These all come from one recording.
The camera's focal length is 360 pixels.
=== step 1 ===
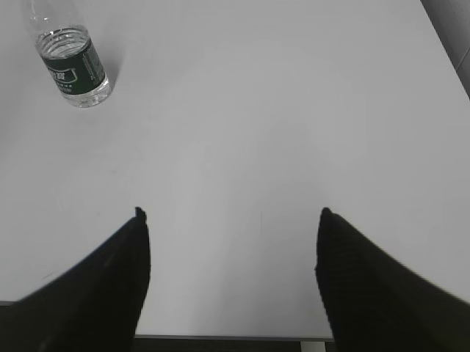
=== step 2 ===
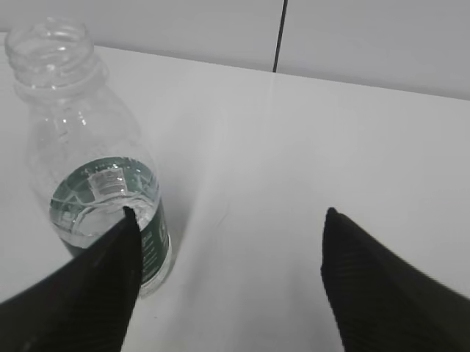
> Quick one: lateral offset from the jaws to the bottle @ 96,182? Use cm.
left by 6.8
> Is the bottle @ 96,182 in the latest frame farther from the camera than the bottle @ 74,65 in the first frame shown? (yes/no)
No.
